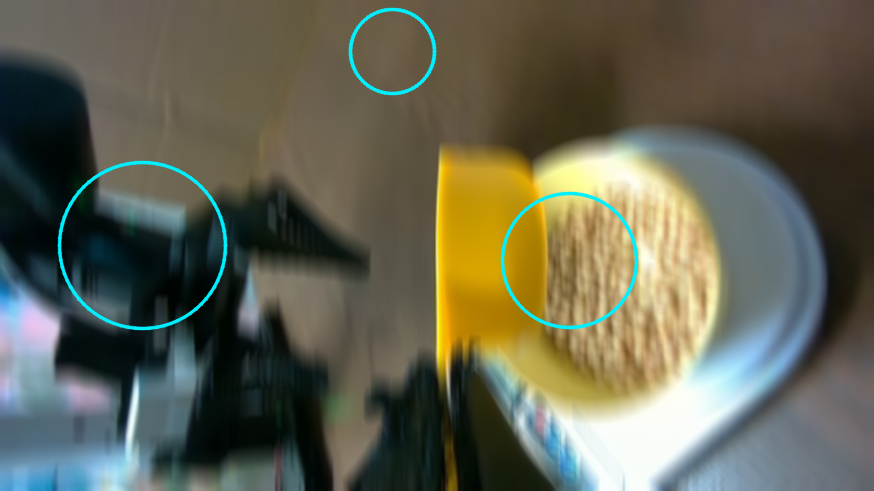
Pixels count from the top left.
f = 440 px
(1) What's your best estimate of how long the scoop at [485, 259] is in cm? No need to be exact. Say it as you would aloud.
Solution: six centimetres
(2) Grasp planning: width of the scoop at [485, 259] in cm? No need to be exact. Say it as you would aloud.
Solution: three centimetres
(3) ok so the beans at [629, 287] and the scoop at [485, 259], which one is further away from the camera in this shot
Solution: the beans
